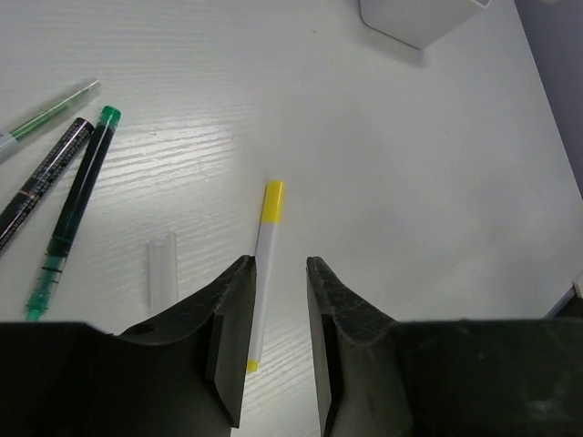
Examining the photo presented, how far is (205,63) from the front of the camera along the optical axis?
238mm

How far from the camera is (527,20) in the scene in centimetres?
57.8

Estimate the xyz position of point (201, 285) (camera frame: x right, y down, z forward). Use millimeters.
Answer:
(-54, 36, 210)

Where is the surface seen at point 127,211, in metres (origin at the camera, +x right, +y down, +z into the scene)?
(-0.092, -0.007, 0.196)

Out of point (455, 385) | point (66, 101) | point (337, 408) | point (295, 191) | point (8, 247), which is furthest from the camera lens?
point (295, 191)

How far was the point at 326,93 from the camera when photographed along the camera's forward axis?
0.961ft

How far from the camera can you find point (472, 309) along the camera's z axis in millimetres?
343

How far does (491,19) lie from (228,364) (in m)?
0.58

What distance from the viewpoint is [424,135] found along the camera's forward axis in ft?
1.16

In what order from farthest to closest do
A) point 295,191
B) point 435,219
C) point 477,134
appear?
point 477,134
point 435,219
point 295,191

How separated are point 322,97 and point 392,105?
0.08 m

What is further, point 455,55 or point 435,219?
point 455,55

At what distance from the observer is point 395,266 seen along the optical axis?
0.30m

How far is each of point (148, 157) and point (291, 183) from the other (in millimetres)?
97

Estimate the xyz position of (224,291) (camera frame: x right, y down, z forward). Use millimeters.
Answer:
(-20, 19, 101)

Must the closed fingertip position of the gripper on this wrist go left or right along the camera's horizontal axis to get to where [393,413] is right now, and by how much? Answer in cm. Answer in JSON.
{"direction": "right", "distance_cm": 1.6}

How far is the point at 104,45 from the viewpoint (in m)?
0.21

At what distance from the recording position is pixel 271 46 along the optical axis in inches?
10.67

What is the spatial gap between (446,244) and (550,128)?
0.34 metres

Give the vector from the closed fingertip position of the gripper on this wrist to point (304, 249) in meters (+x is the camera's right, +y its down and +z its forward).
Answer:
(0.013, 0.002, 0.104)

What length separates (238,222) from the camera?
0.23 meters

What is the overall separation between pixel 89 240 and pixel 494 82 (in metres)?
0.49

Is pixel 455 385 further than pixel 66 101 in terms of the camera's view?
No

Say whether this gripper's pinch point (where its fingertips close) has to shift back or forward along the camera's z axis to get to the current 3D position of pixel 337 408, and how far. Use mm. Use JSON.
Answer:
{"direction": "back", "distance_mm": 83}

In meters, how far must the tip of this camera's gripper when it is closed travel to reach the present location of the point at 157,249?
0.09

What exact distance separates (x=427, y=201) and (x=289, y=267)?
168 mm

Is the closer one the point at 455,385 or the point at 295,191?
the point at 455,385
